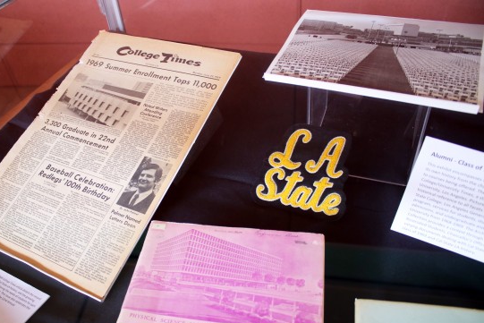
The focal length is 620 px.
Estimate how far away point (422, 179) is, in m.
0.90
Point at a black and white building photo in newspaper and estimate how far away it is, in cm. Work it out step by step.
Position in the image: (103, 100)
Opposite edges: (58, 102), (144, 97)
Size in pixels = √((144 − 58)² + (102 − 97)²) = 86 px
Real size ≈ 15.0 cm
Depth = focal length × real size ÷ size in pixels = 620 × 15.0 ÷ 86 = 108.1 cm
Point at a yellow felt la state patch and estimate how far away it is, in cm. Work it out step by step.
Position in the image: (308, 173)
Opposite edges: (278, 206), (343, 132)
Size in pixels = √((343 − 278)² + (206 − 132)²) = 98 px
Real size ≈ 15.0 cm
Depth = focal length × real size ÷ size in pixels = 620 × 15.0 ÷ 98 = 94.9 cm
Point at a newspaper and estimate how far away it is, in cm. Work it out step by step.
Position in the image: (99, 157)
Opposite edges: (19, 257), (191, 47)
Size in pixels = √((191 − 19)² + (257 − 47)²) = 271 px
Real size ≈ 43.6 cm
Depth = focal length × real size ÷ size in pixels = 620 × 43.6 ÷ 271 = 99.7 cm
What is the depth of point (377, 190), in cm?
95.9
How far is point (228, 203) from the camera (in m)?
0.97
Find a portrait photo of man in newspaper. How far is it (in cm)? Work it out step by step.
Position in the image: (142, 187)
Opposite edges: (131, 208), (156, 163)
Size in pixels = √((156 − 131)² + (208 − 163)²) = 51 px
Real size ≈ 8.0 cm
Depth = focal length × real size ÷ size in pixels = 620 × 8.0 ÷ 51 = 97.3 cm
